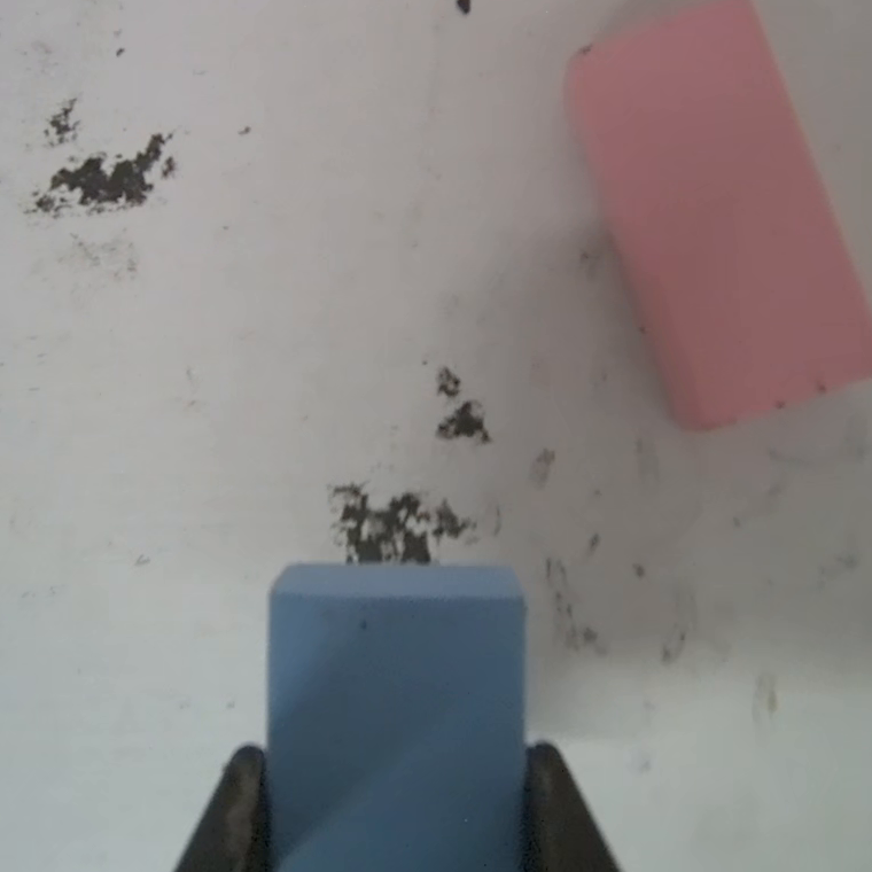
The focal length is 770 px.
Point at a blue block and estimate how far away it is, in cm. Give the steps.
Location: (398, 644)
Opposite edges: (270, 804), (522, 804)
Span in pixels = 522 - 270 = 252 px
Actual span ≈ 2.7 cm
Depth = focal length × actual span / span in pixels = 770 × 2.7 / 252 = 8.2 cm
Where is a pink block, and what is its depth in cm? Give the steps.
Location: (719, 218)
Opposite edges: (650, 24), (788, 403)
Span in pixels = √((788 - 650)² + (403 - 24)²) = 403 px
Actual span ≈ 5.9 cm
Depth = focal length × actual span / span in pixels = 770 × 5.9 / 403 = 11.3 cm
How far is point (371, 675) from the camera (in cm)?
8.4
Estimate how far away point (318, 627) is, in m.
0.09
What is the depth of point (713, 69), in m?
0.12
